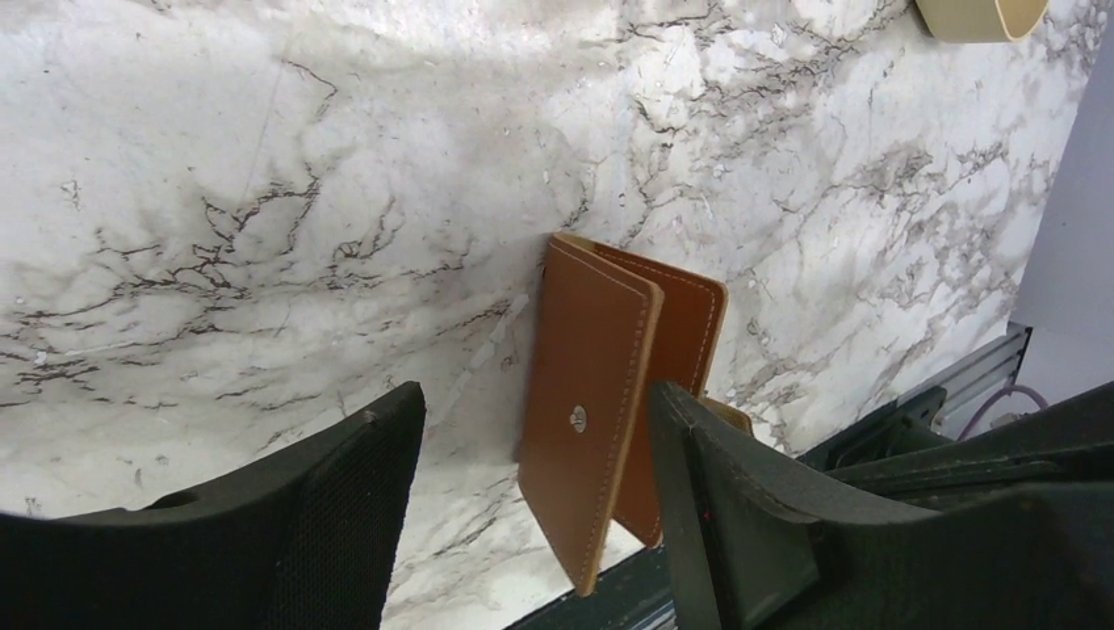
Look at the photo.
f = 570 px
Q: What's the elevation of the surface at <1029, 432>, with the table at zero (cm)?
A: 15.2
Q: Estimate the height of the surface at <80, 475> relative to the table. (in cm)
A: 0.0
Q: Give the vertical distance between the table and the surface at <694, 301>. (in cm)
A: 6.3
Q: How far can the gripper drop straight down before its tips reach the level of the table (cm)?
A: 7.0
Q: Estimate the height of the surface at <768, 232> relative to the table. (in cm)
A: 0.0
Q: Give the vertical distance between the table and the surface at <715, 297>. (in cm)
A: 6.9
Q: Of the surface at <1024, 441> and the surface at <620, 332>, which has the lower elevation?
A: surface at <620, 332>
